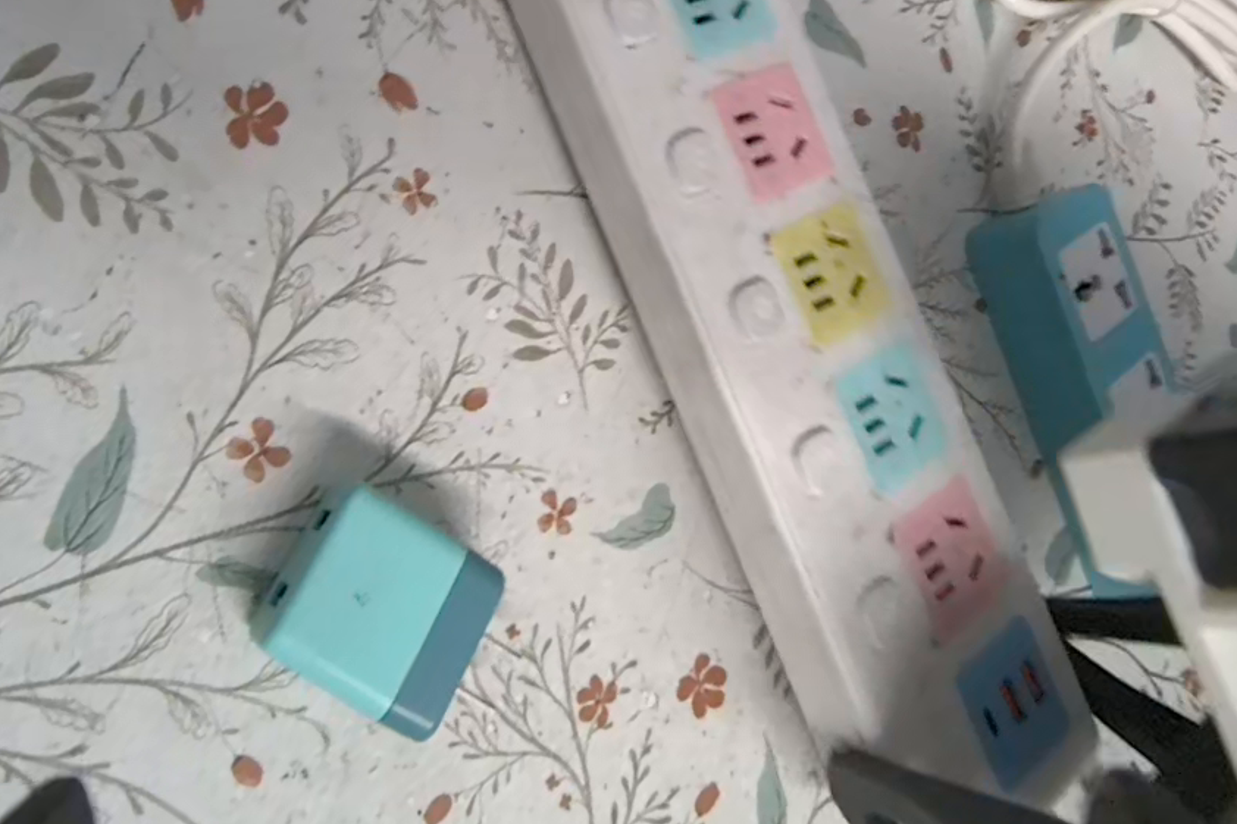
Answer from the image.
Set the gripper width for the teal plug seen at <375, 611>: how wide is it?
A) 22 mm
B) 48 mm
C) 105 mm
B) 48 mm
depth check: the white power strip seen at <866, 519> vs the blue power strip seen at <1051, 262>, which is farther
A) the white power strip
B) the blue power strip
B) the blue power strip
Between the blue power strip seen at <1051, 262> and the teal plug seen at <375, 611>, how far is it?
A) 143 mm
B) 258 mm
B) 258 mm
